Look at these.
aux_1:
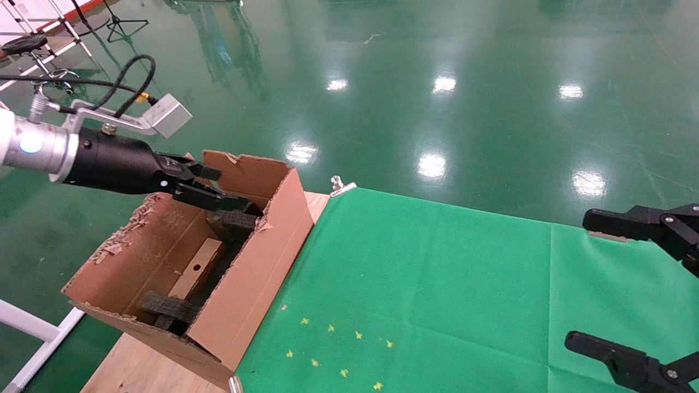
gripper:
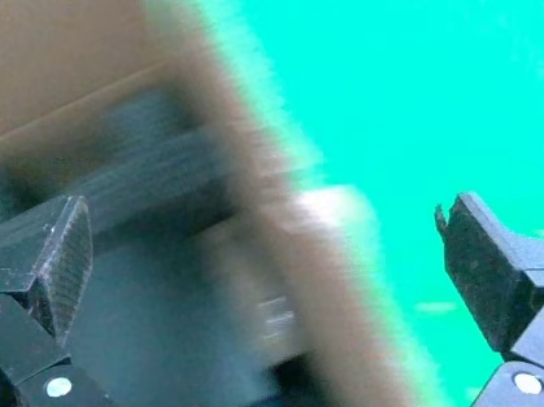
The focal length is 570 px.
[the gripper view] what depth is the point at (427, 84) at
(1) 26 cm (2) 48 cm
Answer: 2
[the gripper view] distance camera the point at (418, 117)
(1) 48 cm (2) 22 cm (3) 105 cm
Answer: 1
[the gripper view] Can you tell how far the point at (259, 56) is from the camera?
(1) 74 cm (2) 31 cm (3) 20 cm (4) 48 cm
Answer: 4
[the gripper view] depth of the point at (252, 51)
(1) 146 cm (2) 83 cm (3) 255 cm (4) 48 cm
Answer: 4
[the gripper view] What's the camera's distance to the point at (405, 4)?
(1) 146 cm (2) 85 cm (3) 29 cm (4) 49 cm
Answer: 4
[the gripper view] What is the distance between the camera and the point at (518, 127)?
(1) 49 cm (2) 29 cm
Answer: 1
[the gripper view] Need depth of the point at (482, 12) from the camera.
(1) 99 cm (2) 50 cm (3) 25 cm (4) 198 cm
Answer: 2
